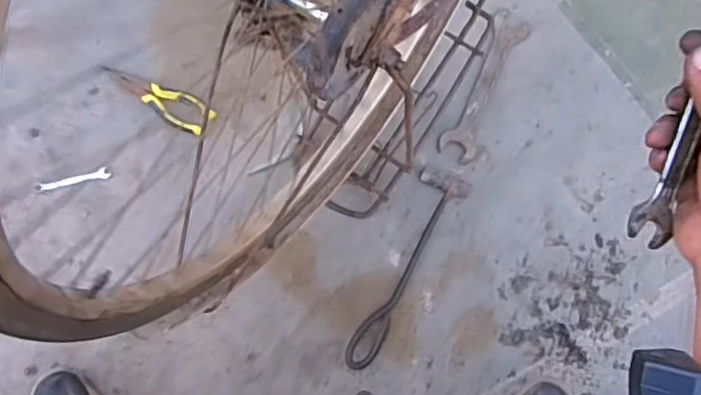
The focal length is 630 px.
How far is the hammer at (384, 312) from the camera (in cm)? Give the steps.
Opposite edges: (449, 173), (351, 369)
Physical span across the line of sight ≈ 30.6 cm
Span in pixels = √((449 - 351)² + (369 - 173)²) = 219 px
Distance = focal length · physical span / span in pixels = 630 · 30.6 / 219 = 88.0 cm
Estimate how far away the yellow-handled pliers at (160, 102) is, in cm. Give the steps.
Opposite edges: (101, 66), (201, 133)
Physical span across the line of sight ≈ 18.1 cm
Span in pixels = √((201 - 101)² + (133 - 66)²) = 120 px
Distance = focal length · physical span / span in pixels = 630 · 18.1 / 120 = 95.0 cm
